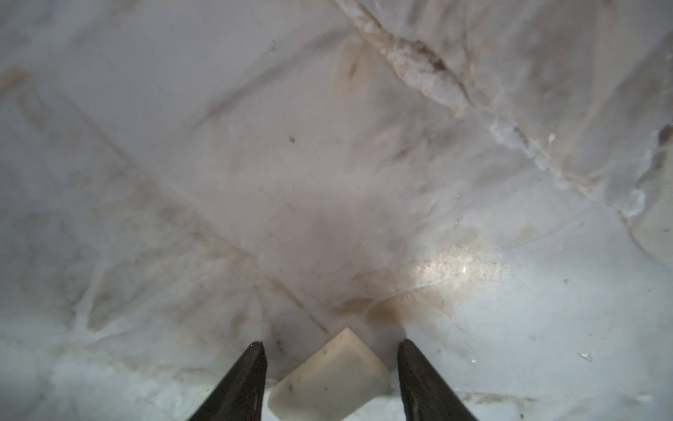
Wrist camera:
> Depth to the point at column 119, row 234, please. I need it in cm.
about 8.6 cm
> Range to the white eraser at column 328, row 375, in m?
about 0.086 m
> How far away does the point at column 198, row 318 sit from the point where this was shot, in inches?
about 3.6 in
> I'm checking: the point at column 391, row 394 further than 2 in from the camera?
yes
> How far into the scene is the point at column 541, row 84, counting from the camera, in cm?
about 6.9 cm
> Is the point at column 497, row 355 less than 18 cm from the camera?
yes
